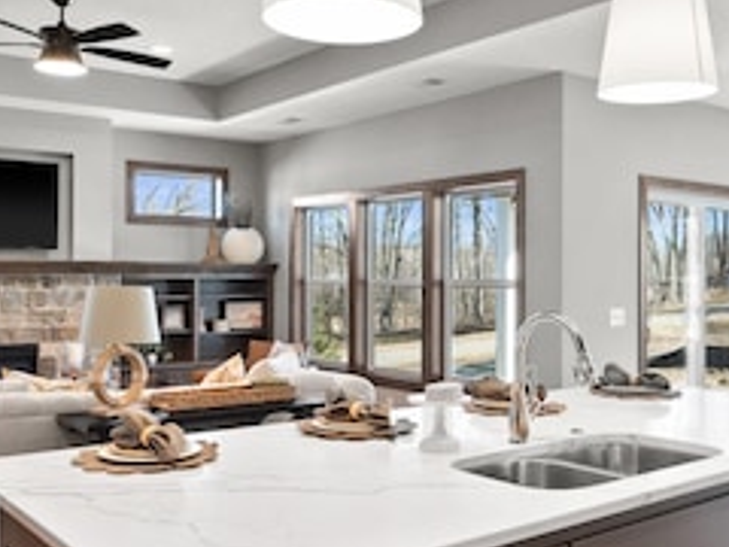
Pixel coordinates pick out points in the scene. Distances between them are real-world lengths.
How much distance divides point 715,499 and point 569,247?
3426 mm

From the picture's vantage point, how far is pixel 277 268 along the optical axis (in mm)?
8302

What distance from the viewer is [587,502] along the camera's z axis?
1.81 metres

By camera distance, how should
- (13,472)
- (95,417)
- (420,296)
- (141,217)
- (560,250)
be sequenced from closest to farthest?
1. (13,472)
2. (95,417)
3. (560,250)
4. (420,296)
5. (141,217)

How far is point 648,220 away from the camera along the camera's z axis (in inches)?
241

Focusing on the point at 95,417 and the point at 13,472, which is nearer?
the point at 13,472

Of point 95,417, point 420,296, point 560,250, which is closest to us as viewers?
point 95,417

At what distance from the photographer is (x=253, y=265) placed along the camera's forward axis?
26.9 feet

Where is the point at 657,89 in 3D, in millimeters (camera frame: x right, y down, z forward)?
(850, -532, 2574)

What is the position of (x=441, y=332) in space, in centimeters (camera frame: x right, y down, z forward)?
(57, 43, 653)

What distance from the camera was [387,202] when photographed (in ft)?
23.2

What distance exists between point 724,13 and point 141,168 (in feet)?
17.4

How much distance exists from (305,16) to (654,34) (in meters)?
1.08

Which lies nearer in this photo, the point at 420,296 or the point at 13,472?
the point at 13,472

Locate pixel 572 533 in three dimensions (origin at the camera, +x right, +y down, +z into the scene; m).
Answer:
(0.42, 0.52, 1.78)

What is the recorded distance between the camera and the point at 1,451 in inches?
148

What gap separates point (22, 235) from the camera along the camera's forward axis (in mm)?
7046

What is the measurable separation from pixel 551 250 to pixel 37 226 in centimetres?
405

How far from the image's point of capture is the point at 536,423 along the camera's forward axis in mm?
2690

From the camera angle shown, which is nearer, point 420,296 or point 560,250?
point 560,250

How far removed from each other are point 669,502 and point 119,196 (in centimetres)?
672

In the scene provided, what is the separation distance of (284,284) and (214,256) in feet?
2.21

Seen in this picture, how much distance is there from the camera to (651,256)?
6255mm
